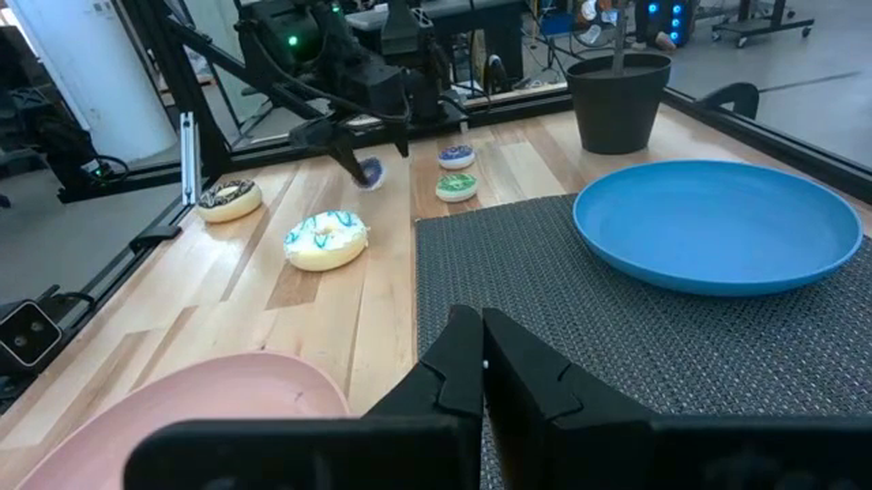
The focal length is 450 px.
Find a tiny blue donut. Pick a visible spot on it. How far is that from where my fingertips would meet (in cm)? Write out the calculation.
Where the fingertips would meet: pixel (479, 326), depth ~ 10.9 cm
Tiny blue donut: pixel (458, 155), depth ~ 58.8 cm
Ahead = object depth - fingertip depth = 58.8 - 10.9 = 47.9 cm
Right of the fingertips ~ 1.9 cm
Down from the fingertips ~ -14.3 cm
Distance = sqrt(ahead**2 + right**2 + down**2) = sqrt(47.9**2 + 1.9**2 + (-14.3)**2) = 50.0 cm
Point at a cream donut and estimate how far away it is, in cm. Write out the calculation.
Location: (324, 240)
Edges: (287, 254), (365, 227)
Span in the image = sqrt((365 - 287)**2 + (254 - 227)**2) = 83 px
Real span ~ 7.9 cm
Distance = focal length * real span / span in the image = 450 * 7.9 / 83 = 42.8 cm
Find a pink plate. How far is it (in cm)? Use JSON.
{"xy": [255, 385], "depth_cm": 30.2}
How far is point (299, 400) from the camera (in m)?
0.29
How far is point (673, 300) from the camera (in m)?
0.32
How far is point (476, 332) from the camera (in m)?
0.09
